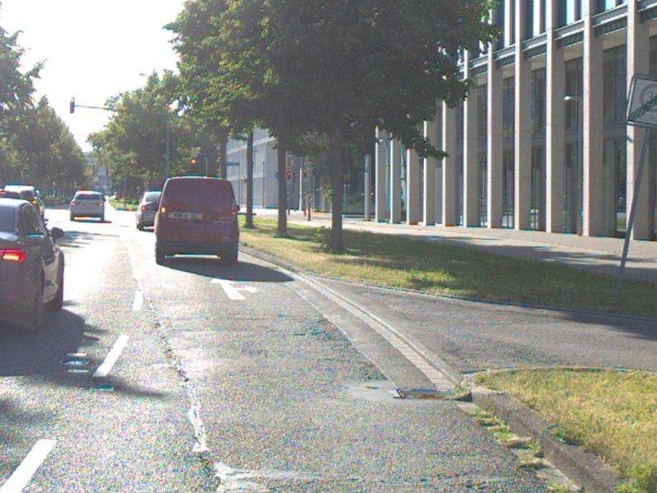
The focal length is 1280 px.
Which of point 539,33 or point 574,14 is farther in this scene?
point 539,33

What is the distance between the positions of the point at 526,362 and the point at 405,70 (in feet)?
61.9

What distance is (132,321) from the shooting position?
15277 mm

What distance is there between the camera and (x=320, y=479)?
7.20 metres

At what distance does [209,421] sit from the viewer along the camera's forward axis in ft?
29.0

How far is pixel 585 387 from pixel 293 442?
293 centimetres

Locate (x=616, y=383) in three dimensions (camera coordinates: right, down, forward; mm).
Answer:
(2263, 1018, 10305)

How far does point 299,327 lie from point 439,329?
1629 millimetres

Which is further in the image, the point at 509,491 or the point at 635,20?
the point at 635,20

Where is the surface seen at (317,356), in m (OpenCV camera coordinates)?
(-0.11, 1.01, 12.57)

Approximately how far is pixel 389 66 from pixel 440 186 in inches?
1706

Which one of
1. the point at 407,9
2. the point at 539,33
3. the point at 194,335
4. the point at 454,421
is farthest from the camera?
the point at 539,33

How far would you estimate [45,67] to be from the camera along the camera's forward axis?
6009 cm

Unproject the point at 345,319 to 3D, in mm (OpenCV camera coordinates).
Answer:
(205, 866, 16124)

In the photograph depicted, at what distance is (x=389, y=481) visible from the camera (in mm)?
7196

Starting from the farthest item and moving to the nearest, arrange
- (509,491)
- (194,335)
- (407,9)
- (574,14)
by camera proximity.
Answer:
(574,14)
(407,9)
(194,335)
(509,491)

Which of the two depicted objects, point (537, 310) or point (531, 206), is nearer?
point (537, 310)

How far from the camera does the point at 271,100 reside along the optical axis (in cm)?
4187

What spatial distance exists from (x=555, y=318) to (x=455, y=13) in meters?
14.3

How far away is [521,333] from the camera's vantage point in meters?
15.0

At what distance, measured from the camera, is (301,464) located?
24.9 feet

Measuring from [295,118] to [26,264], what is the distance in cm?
2998

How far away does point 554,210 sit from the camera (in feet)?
159
